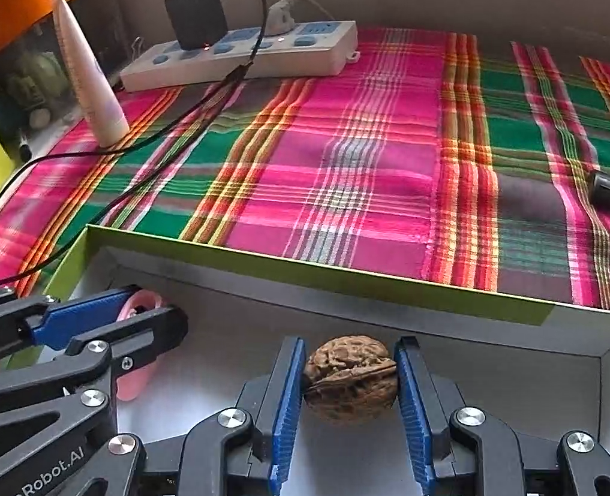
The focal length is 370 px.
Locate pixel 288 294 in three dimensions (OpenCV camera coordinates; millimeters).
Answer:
(-7, 18, 141)

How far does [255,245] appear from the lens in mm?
180

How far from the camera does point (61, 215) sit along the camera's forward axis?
9.44 inches

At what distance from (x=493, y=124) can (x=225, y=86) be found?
0.729ft

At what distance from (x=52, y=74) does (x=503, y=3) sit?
0.546m

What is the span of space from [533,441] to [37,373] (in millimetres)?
134

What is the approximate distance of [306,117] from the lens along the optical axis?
242 millimetres

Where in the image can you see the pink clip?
(139,381)

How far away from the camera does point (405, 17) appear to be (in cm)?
35.3

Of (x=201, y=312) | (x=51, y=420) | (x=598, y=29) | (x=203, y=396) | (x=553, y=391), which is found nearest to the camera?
(x=51, y=420)

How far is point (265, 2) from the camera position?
0.376m

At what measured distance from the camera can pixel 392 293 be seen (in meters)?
0.117

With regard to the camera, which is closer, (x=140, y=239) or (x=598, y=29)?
(x=140, y=239)

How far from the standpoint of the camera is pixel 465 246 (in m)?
0.156

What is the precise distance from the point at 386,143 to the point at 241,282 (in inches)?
4.83

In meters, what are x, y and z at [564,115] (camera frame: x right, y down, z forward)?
(0.184, -0.098, 0.205)

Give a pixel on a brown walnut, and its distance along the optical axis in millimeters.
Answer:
(350, 379), 102 millimeters

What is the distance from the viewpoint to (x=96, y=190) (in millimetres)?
247

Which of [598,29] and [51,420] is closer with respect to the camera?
[51,420]
